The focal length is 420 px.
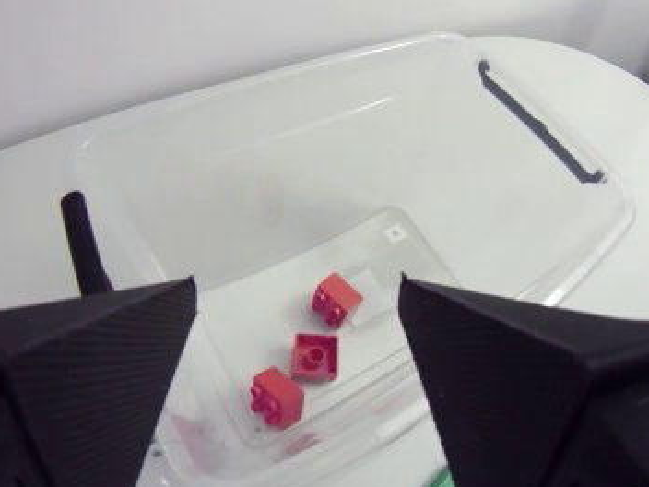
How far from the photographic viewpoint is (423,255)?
0.379 m

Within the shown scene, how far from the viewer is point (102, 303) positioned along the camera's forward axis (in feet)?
0.222

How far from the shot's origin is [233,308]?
1.094ft

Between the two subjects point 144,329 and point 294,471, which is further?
point 294,471

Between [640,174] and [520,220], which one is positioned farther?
[640,174]

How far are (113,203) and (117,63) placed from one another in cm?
27.4

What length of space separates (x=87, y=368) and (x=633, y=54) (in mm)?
1522

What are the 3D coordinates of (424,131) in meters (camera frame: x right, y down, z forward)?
(0.085, -0.091, 0.333)

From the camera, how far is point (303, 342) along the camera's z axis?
0.309 metres

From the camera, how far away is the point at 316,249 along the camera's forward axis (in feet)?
1.216

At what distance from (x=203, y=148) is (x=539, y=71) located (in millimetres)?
590

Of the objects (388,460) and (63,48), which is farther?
(63,48)

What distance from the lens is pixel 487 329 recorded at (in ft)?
0.225

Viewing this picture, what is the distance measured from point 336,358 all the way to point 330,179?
134 millimetres

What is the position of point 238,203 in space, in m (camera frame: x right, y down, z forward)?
(-0.058, -0.026, 0.276)

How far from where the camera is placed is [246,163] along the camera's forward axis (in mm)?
254

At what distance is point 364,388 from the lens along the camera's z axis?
31.2 cm
